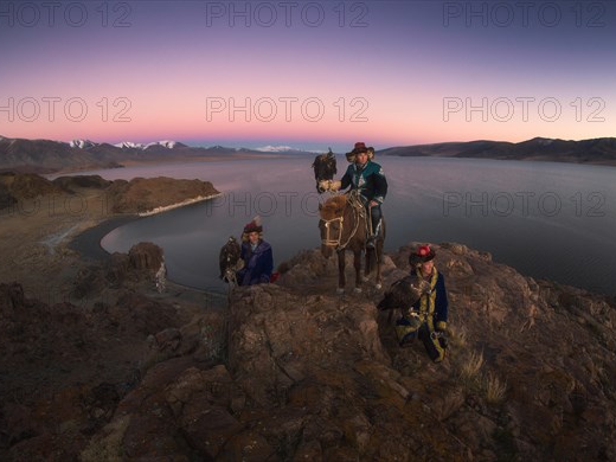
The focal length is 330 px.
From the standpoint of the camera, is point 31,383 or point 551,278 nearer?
point 31,383

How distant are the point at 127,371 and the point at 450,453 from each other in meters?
8.88

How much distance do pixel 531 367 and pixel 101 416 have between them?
24.0ft

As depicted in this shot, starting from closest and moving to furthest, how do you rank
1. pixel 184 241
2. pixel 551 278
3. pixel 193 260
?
pixel 551 278 → pixel 193 260 → pixel 184 241

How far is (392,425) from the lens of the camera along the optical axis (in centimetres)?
383

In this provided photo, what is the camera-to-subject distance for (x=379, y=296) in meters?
7.87

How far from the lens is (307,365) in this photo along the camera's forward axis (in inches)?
195

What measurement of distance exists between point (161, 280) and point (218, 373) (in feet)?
56.5

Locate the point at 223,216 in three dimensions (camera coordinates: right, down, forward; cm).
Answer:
(-1259, -220, 4993)

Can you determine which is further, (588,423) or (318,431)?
(588,423)

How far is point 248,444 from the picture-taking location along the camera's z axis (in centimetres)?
351

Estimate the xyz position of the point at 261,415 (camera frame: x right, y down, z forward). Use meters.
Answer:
(-0.56, 2.22, 3.99)

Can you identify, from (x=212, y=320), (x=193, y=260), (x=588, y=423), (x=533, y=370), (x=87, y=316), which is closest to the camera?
(x=588, y=423)

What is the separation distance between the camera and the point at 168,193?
2324 inches

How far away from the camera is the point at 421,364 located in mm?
5481

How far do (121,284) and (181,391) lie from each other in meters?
18.4

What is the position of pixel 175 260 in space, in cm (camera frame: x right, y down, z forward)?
(-1127, 250, 2875)

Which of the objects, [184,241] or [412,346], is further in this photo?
[184,241]

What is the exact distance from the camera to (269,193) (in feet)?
239

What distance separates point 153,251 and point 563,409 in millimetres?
22827

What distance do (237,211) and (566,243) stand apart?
142ft

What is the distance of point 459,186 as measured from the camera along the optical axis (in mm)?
69668

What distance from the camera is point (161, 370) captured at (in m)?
5.51
